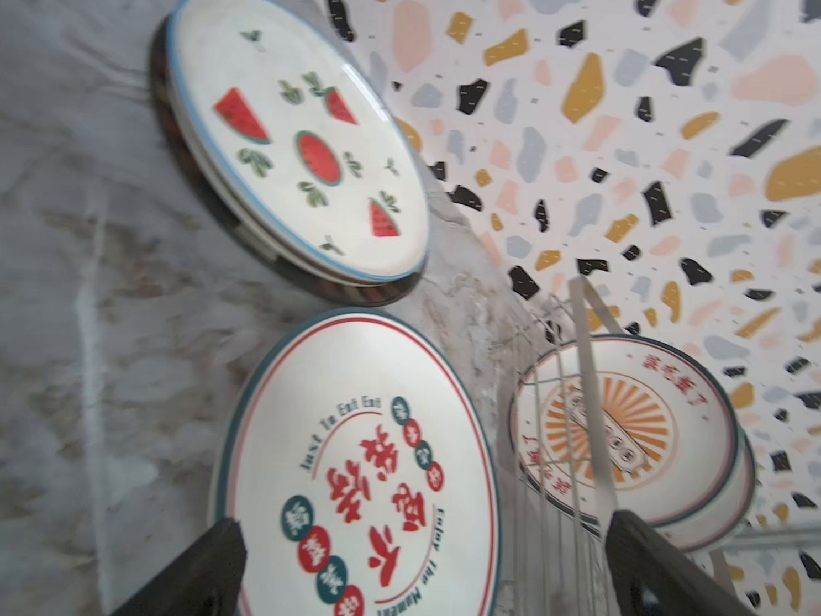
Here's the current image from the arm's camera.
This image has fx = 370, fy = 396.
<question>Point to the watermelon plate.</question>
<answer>(303, 145)</answer>
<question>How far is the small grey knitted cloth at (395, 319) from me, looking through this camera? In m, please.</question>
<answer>small grey knitted cloth not found</answer>
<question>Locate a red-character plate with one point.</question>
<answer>(359, 472)</answer>
